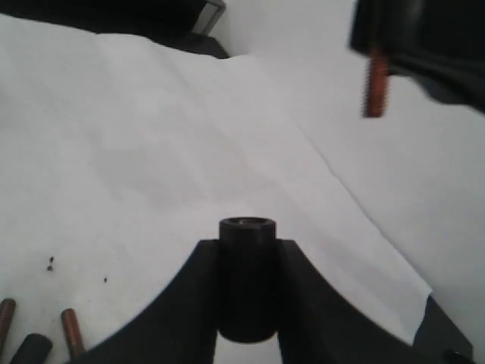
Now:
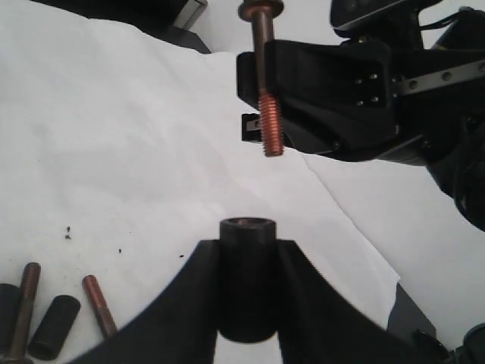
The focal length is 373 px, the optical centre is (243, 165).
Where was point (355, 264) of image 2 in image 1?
[379, 278]
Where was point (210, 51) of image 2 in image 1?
[228, 55]
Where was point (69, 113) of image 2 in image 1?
[65, 135]
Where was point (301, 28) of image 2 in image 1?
[321, 26]
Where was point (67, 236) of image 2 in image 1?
[49, 267]
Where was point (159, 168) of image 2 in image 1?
[158, 187]
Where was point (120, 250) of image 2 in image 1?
[105, 279]
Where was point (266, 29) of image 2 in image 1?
moved
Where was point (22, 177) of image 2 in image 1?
[7, 208]
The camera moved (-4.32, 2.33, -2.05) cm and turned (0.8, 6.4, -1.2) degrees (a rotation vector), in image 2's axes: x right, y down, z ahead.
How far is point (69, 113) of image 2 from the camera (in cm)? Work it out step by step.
In image 1: (65, 135)
Lens distortion: small
Without the rotation = (65, 135) rotated by (-0.8, -6.4, 1.2) degrees = (12, 134)
Disparity in x = 12 - 69 = -57 px
Pixels from centre = 12 - 243 = -231 px
Depth = (focal length × move right - pixels from centre × move ahead) / disparity = (373 × (-4.32) - (-231) × (-2.05)) / (-57) = (-1611.36 - 473.55) / (-57) = -2084.91 / (-57) = 36.6 cm
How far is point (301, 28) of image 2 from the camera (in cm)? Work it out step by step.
In image 1: (321, 26)
Lens distortion: small
Without the rotation = (321, 26) rotated by (-0.8, -6.4, 1.2) degrees = (281, 35)
Disparity in x = 281 - 301 = -20 px
Pixels from centre = 281 - 243 = 38 px
Depth = (focal length × move right - pixels from centre × move ahead) / disparity = (373 × (-4.32) - 38 × (-2.05)) / (-20) = (-1611.36 - (-77.9)) / (-20) = -1533.46 / (-20) = 76.7 cm
